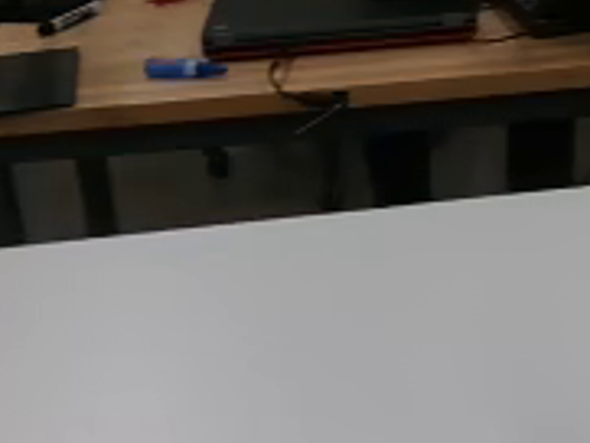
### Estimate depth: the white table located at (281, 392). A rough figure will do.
56 cm.

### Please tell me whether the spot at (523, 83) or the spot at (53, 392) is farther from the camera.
The spot at (523, 83).

